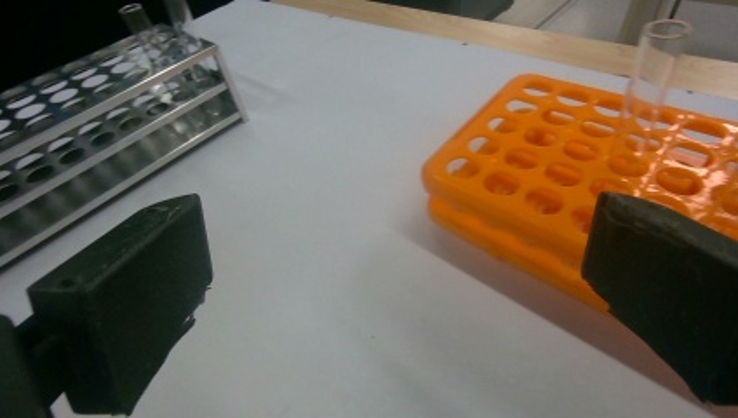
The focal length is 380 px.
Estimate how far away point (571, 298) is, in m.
0.196
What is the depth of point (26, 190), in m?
0.257
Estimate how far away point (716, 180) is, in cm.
17.7
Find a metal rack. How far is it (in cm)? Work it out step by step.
Position in the image: (119, 143)
Edge pixels: (57, 70), (127, 187)
Size in the image = sqrt((127 - 57)^2 + (187 - 70)^2) = 136 px
Real size ≈ 11.1 cm
Distance = focal length * real size / size in the image = 380 * 11.1 / 136 = 31.0 cm
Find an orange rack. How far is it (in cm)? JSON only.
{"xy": [519, 175], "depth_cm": 19.5}
